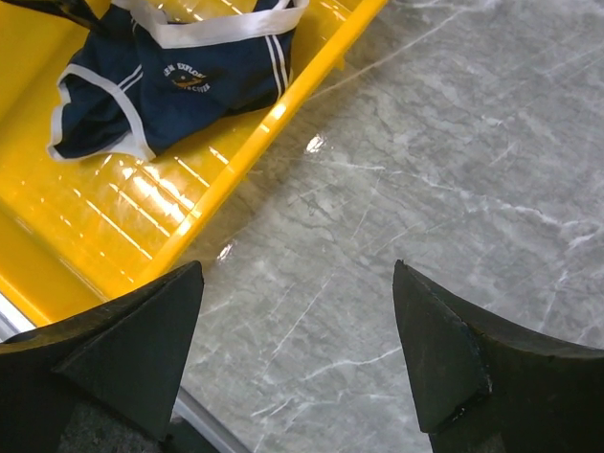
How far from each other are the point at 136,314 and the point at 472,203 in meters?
0.29

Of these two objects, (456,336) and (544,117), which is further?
(544,117)

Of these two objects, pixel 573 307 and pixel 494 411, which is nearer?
pixel 494 411

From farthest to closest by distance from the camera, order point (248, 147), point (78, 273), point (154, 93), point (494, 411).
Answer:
point (78, 273) > point (154, 93) > point (248, 147) > point (494, 411)

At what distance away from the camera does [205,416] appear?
339 millimetres

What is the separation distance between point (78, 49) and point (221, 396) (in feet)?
1.14

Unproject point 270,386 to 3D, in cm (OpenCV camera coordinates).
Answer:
(-2.8, 14.2, 33.3)

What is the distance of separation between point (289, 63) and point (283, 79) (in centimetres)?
1.3

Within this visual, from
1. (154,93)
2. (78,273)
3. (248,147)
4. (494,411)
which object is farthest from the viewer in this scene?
(78,273)

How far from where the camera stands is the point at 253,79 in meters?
0.29

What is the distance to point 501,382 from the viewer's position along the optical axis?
0.224 feet

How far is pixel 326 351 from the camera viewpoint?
0.33 metres

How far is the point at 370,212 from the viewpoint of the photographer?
1.066ft

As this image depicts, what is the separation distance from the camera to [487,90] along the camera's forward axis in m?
0.32

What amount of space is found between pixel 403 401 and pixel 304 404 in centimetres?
8.6

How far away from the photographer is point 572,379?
5.0 centimetres

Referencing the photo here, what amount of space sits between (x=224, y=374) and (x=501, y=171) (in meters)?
0.30

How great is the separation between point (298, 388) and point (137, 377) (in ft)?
0.85

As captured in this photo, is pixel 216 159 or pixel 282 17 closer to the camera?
pixel 282 17

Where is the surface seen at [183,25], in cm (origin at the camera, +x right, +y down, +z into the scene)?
(-8.5, -14.4, 26.8)

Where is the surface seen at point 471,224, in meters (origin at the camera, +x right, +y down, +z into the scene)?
(0.144, -0.002, 0.316)

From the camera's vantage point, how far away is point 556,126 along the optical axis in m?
0.31

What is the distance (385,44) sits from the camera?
1.064ft
